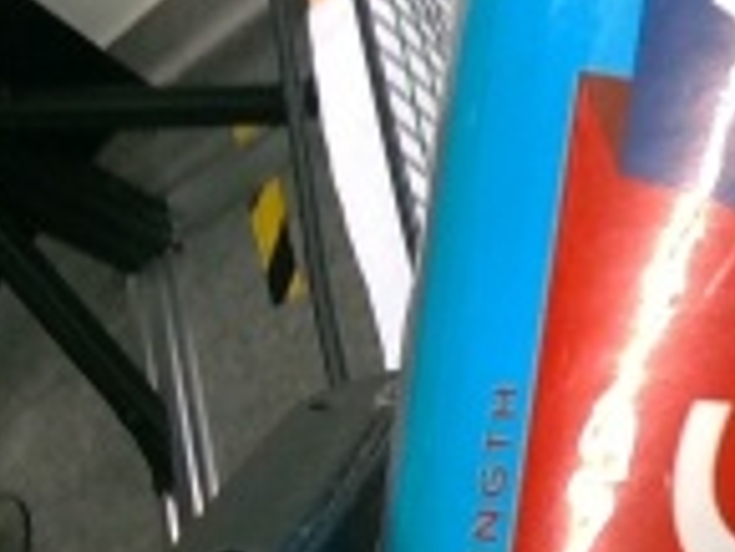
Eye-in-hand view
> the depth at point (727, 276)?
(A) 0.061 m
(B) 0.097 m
A
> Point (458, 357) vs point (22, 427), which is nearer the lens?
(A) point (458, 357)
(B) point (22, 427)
A
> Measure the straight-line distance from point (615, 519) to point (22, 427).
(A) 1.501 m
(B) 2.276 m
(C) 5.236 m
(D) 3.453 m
A
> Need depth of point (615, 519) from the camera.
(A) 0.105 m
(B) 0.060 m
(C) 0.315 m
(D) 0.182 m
B
